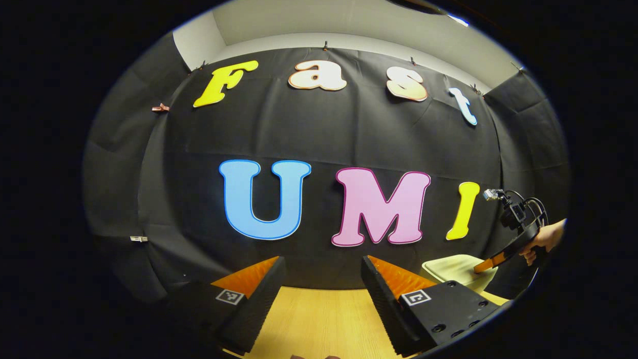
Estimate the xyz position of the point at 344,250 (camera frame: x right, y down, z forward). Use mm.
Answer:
(92, 296, 544)

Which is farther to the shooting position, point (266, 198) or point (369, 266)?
point (266, 198)

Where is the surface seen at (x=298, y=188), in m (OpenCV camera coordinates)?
(-0.066, 0.031, 0.516)

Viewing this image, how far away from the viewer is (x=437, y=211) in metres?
0.532

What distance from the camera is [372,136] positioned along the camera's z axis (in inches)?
21.65

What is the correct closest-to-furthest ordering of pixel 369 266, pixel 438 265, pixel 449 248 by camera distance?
pixel 369 266
pixel 438 265
pixel 449 248

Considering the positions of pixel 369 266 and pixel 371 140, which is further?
pixel 371 140

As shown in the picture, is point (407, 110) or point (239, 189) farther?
point (407, 110)

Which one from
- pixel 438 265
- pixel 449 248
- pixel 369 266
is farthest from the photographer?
pixel 449 248

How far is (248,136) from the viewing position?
541mm

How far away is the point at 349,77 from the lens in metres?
0.615

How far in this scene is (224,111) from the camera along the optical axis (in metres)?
0.558

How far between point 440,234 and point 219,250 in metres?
0.938

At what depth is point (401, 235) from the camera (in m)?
0.532

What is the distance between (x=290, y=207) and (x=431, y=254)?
0.650 meters

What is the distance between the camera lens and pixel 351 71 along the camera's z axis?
0.625 m

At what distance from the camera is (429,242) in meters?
0.526

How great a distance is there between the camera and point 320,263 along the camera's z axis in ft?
1.796

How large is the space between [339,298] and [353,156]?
0.672 metres

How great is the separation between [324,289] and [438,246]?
55.3 cm

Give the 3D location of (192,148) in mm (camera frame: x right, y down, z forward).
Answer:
(-522, -148, 517)

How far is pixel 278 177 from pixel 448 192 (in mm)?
682

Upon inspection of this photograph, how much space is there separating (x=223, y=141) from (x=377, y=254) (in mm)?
767
